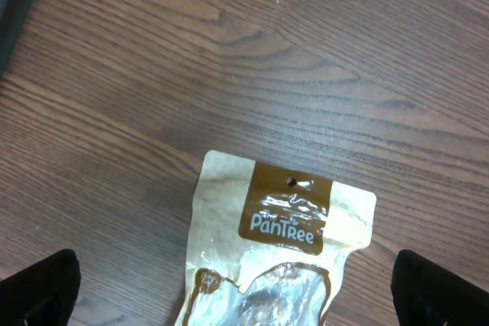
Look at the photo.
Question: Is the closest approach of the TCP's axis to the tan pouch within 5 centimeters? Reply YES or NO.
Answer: NO

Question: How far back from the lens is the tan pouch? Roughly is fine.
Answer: 24 centimeters

